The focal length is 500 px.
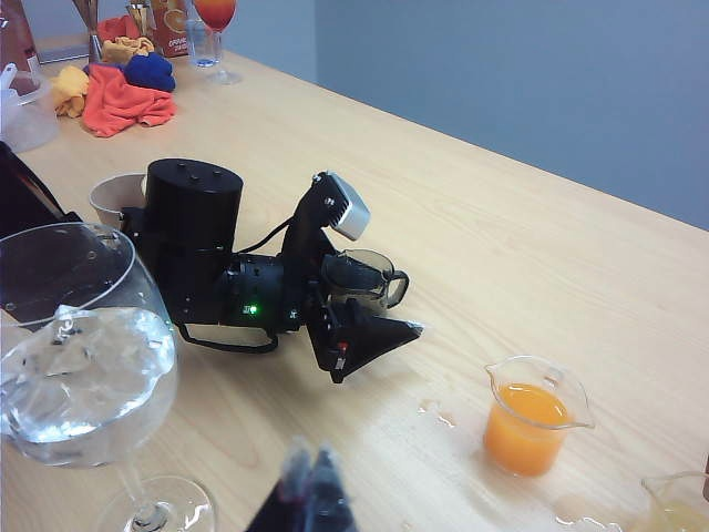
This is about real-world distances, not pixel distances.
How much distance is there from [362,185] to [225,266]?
0.343 meters

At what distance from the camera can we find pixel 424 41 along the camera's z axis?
5.991 feet

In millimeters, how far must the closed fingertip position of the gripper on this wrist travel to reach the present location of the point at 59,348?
145

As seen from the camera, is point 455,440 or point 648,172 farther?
point 648,172

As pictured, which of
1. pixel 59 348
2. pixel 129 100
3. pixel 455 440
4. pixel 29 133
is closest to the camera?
pixel 59 348

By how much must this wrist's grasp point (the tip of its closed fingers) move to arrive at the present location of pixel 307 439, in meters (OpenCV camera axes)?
(-0.029, 0.088, 0.265)

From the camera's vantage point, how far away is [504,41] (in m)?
1.580

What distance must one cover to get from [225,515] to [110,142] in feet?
2.033

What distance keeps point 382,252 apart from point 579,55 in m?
1.197

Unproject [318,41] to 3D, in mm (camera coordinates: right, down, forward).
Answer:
(-193, -1016, 2306)

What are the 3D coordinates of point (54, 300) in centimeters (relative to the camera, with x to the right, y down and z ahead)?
(-13.1, 1.6, 21.7)

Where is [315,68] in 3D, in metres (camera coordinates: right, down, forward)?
(-0.213, -0.913, 2.351)

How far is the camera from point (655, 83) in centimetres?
130.1

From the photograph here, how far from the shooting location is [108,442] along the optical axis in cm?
20.8

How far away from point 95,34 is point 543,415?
1000 mm

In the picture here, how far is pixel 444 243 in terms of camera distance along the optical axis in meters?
0.567

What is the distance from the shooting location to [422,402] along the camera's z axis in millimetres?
390

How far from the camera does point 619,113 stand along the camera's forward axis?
1.395 metres

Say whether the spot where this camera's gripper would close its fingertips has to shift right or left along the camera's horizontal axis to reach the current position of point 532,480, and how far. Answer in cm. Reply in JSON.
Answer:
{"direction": "right", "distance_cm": 12.4}

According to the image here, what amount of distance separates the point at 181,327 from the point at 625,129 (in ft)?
4.555

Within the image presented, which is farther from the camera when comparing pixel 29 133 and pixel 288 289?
pixel 29 133

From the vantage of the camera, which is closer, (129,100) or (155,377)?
(155,377)

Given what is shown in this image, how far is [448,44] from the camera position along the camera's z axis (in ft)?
5.743

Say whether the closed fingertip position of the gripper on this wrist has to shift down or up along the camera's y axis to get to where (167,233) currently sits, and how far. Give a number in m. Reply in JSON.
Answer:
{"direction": "up", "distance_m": 0.057}

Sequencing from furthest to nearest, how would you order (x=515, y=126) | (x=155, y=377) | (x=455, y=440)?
(x=515, y=126) → (x=455, y=440) → (x=155, y=377)

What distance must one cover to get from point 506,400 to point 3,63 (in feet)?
2.758

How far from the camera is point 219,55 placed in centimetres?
104.3
